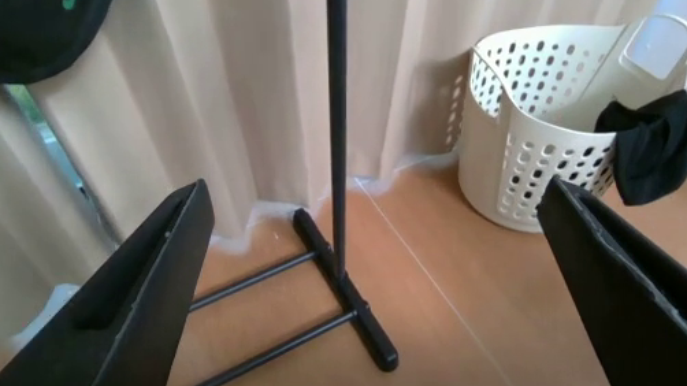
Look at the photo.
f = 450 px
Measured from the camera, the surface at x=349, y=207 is 108.8 cm away.
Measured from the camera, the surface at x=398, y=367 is 82.2 cm away.
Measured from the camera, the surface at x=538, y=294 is 92.4 cm away.
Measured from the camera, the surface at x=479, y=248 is 100.4 cm away.
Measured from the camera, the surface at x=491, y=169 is 93.3 cm away.
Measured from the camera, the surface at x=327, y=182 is 106.6 cm away.
